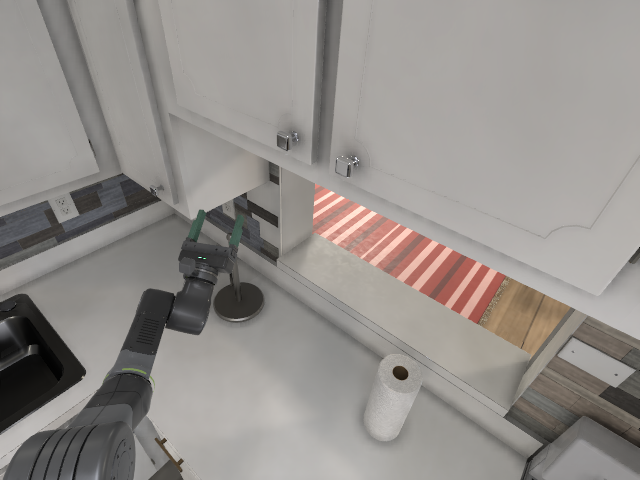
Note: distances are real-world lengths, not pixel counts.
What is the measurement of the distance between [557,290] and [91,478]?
545mm

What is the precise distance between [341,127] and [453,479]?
96.8 cm

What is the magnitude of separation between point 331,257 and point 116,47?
0.91 meters

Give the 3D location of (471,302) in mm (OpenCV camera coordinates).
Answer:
(1119, 462, 2661)

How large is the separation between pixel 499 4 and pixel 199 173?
80.2 centimetres

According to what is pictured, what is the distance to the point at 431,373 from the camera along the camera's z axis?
3.602 feet

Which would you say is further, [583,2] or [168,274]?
[168,274]

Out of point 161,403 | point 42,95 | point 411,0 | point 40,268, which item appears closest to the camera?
point 411,0

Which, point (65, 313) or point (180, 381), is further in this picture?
point (65, 313)

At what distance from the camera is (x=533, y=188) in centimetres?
38.0

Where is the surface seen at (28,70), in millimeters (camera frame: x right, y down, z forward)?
(-702, -408, 868)

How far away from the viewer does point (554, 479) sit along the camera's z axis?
85.1cm

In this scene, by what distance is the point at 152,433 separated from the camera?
1463 millimetres

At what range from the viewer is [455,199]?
44.3 cm

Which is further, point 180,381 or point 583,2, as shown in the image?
point 180,381

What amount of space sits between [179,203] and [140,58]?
1.235 feet

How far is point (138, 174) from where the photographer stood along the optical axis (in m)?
1.05

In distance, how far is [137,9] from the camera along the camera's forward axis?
0.71 m

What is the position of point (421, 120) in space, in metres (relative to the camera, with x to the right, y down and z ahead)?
(0.119, -0.141, 0.424)

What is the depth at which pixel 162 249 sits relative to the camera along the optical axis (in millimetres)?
1573

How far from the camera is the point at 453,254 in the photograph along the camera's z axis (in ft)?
10.07

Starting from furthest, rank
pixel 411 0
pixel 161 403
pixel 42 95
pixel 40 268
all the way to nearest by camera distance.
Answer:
pixel 40 268 > pixel 161 403 > pixel 42 95 > pixel 411 0

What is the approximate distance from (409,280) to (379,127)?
8.064 ft
